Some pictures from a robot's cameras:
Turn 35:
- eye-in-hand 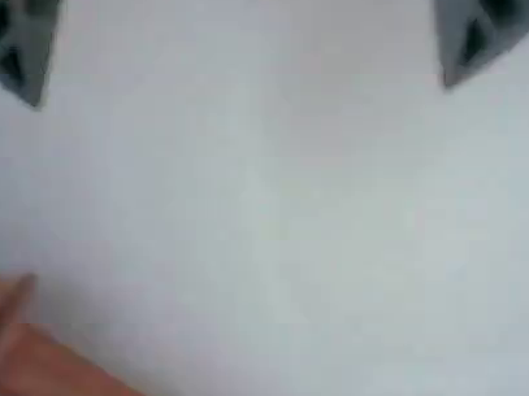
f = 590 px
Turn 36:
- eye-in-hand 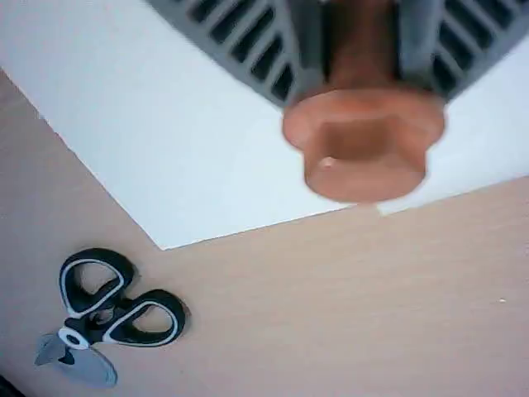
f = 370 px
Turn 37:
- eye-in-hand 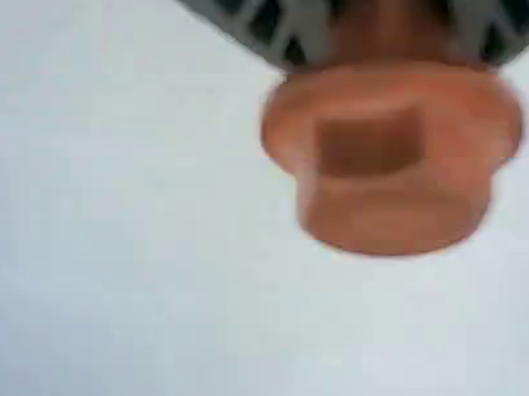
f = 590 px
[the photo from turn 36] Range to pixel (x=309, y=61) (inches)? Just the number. 2.5
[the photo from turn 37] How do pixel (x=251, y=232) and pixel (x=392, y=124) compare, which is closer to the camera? pixel (x=392, y=124)
